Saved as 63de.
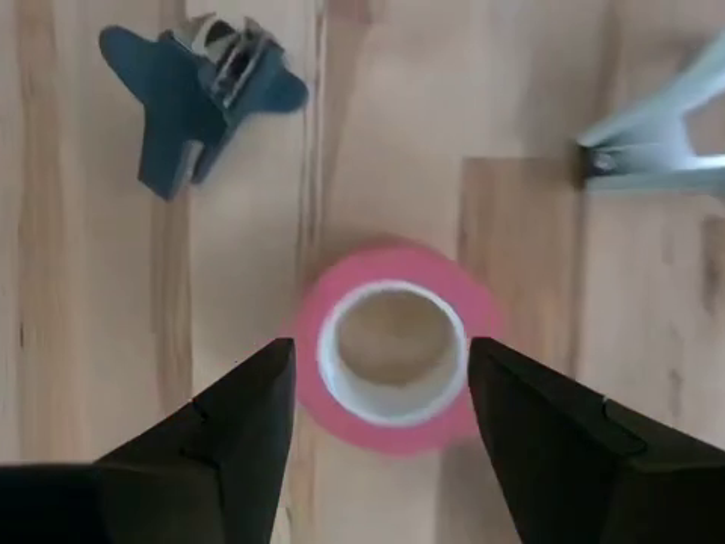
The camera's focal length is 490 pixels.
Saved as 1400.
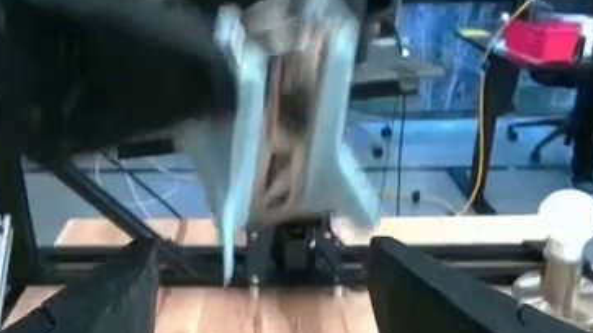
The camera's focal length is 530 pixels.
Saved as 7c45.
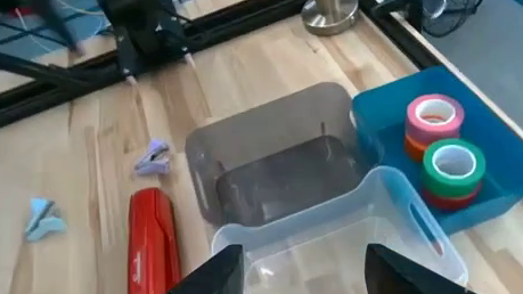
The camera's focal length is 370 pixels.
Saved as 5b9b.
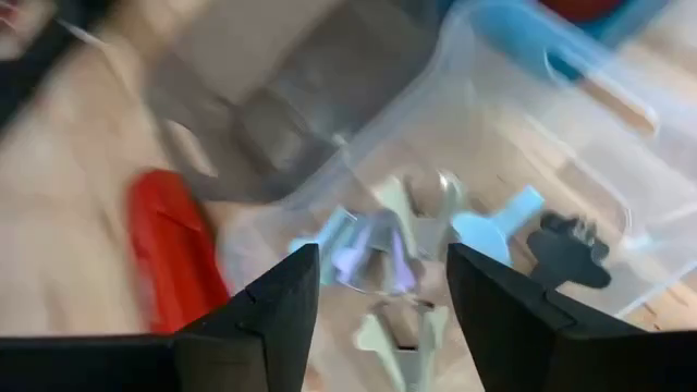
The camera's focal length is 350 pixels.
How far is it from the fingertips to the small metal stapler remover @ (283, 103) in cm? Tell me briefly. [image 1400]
Something like 3.2cm.
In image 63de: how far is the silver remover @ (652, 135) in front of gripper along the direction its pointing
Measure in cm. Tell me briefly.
4.6cm in the pointing direction.
